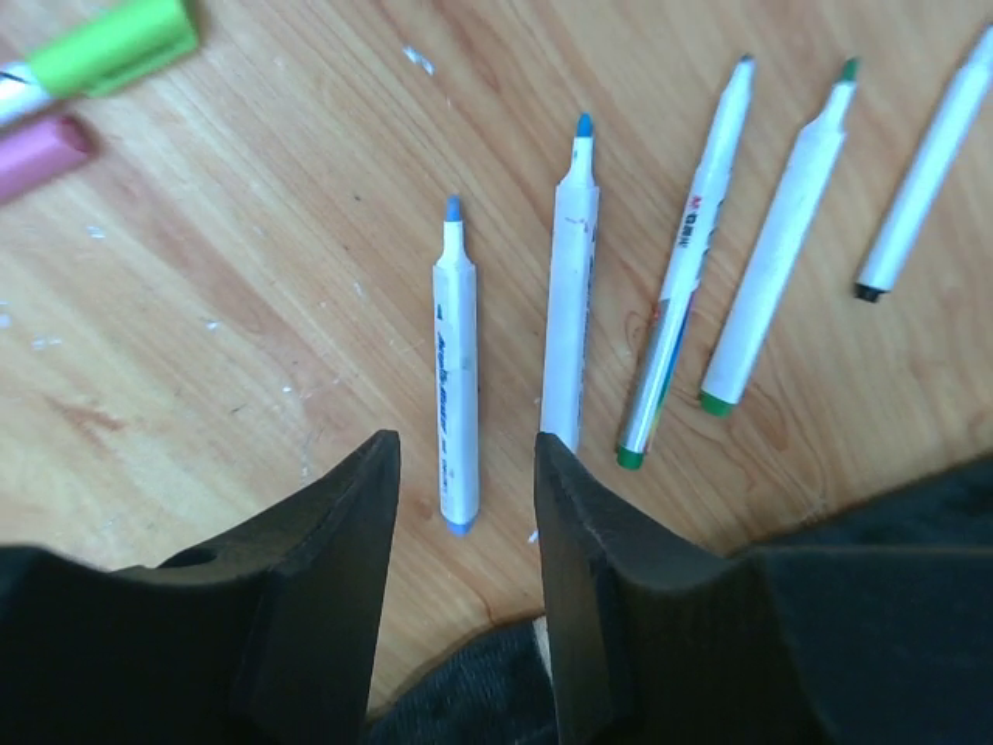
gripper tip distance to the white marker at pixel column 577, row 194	7.8 cm
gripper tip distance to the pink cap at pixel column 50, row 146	13.0 cm
